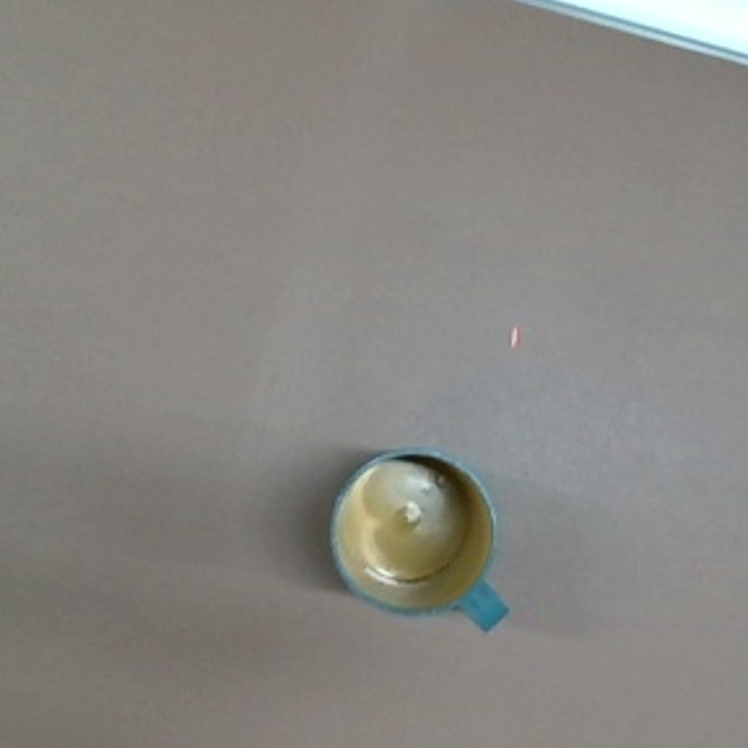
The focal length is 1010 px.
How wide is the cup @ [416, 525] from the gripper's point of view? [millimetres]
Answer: Something like 92 mm.
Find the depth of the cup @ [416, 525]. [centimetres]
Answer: Around 58.1 cm.
